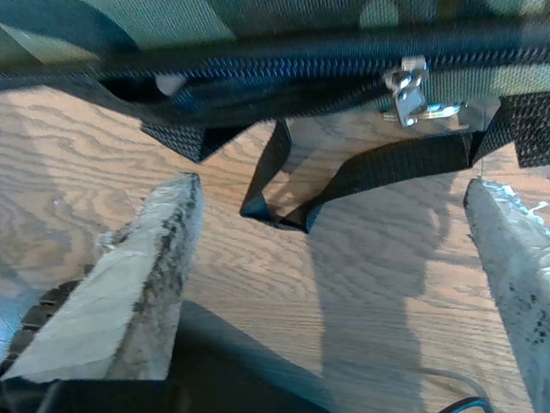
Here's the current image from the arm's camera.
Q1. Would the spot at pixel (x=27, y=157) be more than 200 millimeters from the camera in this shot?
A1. yes

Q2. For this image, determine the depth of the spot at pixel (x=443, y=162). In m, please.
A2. about 0.257 meters

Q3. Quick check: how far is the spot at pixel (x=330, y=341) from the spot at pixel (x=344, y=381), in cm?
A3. about 6.6 centimeters

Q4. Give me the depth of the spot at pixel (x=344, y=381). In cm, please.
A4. about 43.4 centimeters

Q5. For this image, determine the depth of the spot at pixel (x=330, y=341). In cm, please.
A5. about 40.5 centimeters

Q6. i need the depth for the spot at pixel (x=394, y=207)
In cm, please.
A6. about 29.9 centimeters

